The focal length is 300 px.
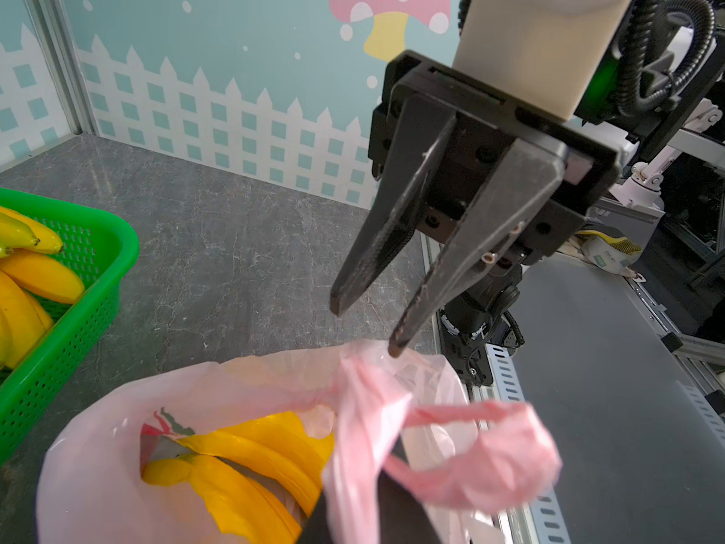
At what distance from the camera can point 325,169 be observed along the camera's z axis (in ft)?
2.220

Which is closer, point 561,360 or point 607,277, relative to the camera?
point 561,360

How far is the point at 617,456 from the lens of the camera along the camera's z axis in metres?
0.399

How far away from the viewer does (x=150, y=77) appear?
1.928 ft

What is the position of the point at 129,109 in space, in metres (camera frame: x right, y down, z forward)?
(-0.482, -0.315, 0.630)

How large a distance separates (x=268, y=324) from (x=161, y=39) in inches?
21.04

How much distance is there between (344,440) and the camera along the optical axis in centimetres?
7.7

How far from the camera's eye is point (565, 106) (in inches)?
4.45

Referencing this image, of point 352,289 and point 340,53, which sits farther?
point 340,53

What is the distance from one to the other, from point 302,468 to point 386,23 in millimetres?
609

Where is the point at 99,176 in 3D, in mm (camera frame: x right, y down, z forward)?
(-459, -158, 536)

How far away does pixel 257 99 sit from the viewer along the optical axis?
596 mm

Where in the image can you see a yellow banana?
(259, 452)

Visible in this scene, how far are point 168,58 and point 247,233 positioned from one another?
354mm

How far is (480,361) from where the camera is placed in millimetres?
444

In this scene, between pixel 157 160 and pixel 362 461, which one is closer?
pixel 362 461

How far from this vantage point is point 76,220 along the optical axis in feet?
1.109

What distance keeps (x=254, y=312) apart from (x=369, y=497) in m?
0.383
